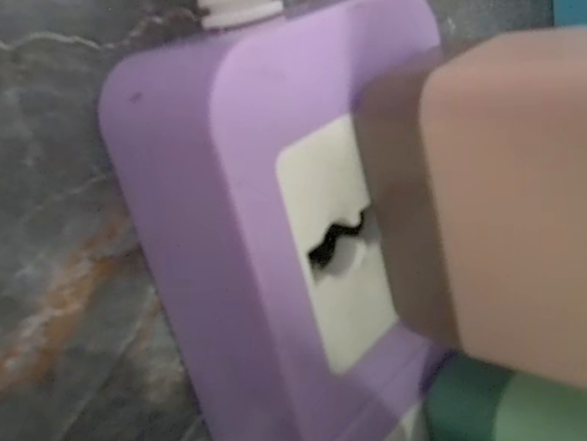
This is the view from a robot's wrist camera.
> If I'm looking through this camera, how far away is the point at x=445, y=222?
Approx. 3.0 inches.
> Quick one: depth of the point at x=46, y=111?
Approx. 3.3 inches.
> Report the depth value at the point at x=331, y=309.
Approx. 3.2 inches.
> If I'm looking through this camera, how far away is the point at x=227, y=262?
Approx. 3.0 inches.
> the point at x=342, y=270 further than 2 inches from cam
Yes.
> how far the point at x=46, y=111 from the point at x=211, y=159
Approx. 1.2 inches.
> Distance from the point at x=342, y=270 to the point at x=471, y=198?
Approx. 0.8 inches.
